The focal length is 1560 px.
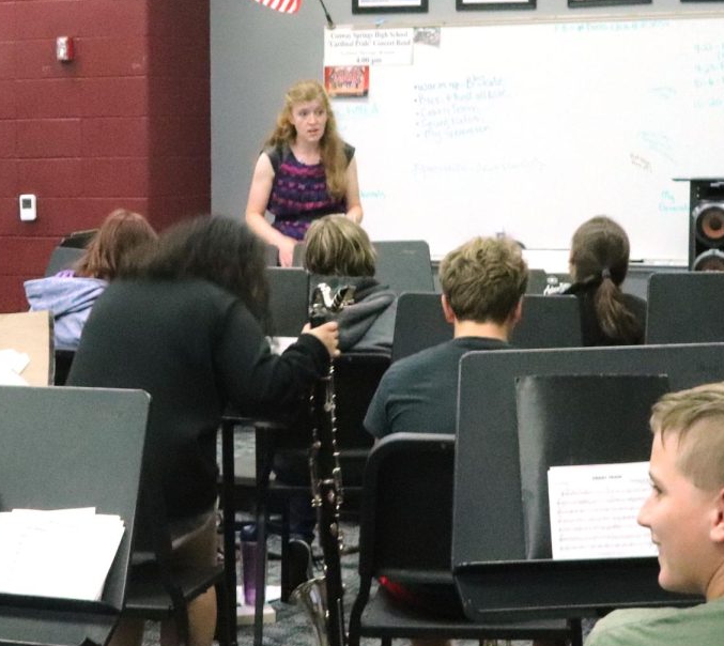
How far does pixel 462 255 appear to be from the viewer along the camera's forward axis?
10.4 feet

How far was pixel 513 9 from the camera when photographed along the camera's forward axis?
23.9 ft

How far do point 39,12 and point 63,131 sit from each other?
1.98 ft

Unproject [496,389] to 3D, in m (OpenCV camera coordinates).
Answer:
(0.23, 0.11, 2.66)

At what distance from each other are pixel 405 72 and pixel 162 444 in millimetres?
4532

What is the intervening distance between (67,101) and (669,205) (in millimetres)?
2990

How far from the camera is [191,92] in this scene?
785 centimetres

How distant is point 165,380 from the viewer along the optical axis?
126 inches

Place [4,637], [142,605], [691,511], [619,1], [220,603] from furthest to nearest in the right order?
[619,1]
[220,603]
[142,605]
[4,637]
[691,511]

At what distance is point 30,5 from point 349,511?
163 inches

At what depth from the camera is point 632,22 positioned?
23.1ft

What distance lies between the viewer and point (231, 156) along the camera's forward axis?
7.98 meters

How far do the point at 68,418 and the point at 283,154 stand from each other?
358 centimetres

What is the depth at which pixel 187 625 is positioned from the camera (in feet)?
9.79

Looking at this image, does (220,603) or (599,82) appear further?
(599,82)

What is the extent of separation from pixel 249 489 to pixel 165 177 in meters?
2.79

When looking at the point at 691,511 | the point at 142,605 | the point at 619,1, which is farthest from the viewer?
the point at 619,1

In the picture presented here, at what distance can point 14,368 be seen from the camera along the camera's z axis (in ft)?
11.9

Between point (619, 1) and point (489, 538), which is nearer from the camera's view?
point (489, 538)

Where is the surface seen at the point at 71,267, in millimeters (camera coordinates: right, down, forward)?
(-993, -188, 5296)

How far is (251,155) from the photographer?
7912 mm

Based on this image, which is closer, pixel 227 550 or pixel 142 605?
pixel 142 605

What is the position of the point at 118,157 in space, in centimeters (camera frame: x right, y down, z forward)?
(-120, -81, 762)
